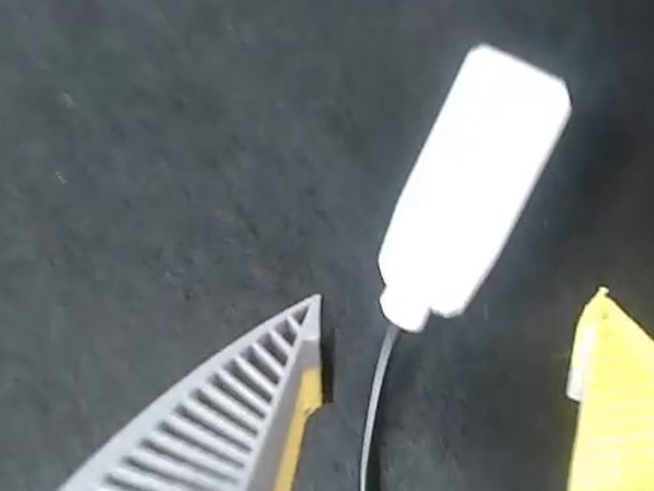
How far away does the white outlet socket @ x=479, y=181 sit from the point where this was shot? Maybe 0.132 meters.
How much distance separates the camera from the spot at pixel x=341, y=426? Depth: 0.167 meters.
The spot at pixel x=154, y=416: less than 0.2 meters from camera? Yes.
